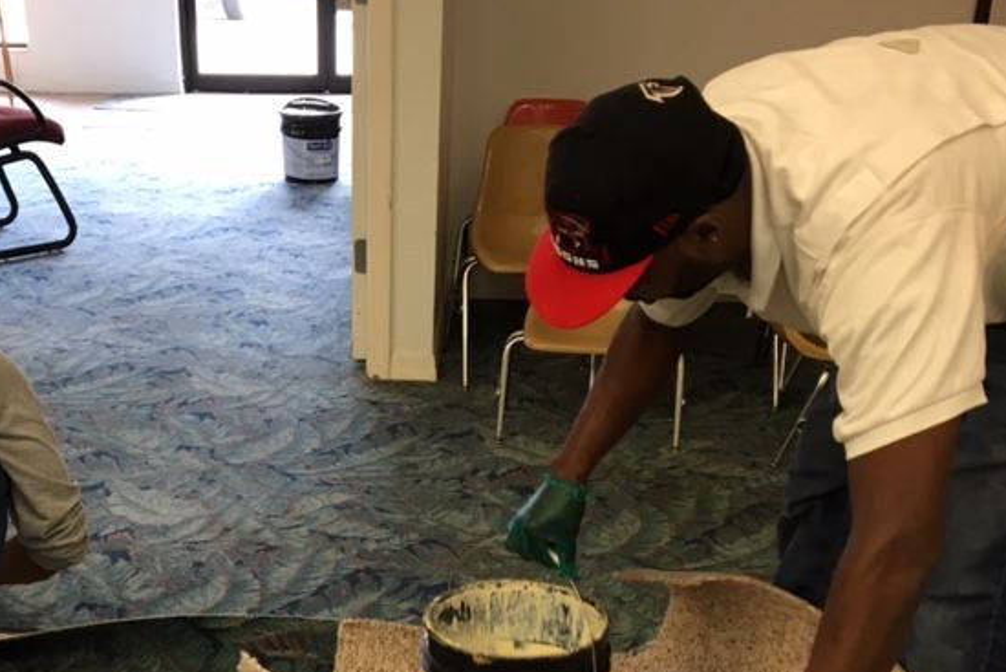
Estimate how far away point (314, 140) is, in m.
5.49
